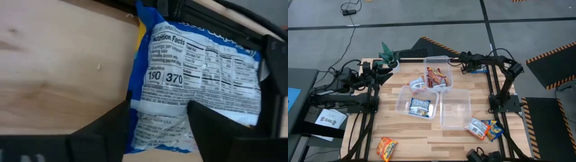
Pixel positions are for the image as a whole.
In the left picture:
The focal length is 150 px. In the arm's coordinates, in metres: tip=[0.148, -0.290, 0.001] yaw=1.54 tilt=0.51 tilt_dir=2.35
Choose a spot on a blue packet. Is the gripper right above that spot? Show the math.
Blue packet: pixel (203, 77)
Spot straight below the gripper: (160, 106)
Error right in the image ~ 0.032 m
Error up in the image ~ 0.022 m
Image right, in the arm's axes = (cos(yaw), sin(yaw)) = (cos(1.54), sin(1.54)) = (0.031, 1.000)
Image up, in the arm's axes = (-sin(yaw), cos(yaw)) = (-1.000, 0.031)
Move = error right * image right + error up * image up = 0.032 * (0.031, 1.000) + 0.022 * (-1.000, 0.031) = (-0.021, 0.033) m
New position = tip + move = (0.148, -0.290) + (-0.021, 0.033) = (0.127, -0.257) m
Distance to move = sqrt((-0.021)**2 + 0.033**2) = 0.039 m
Lined up (within 0.02 m)? 0.039 >= 0.02, so no
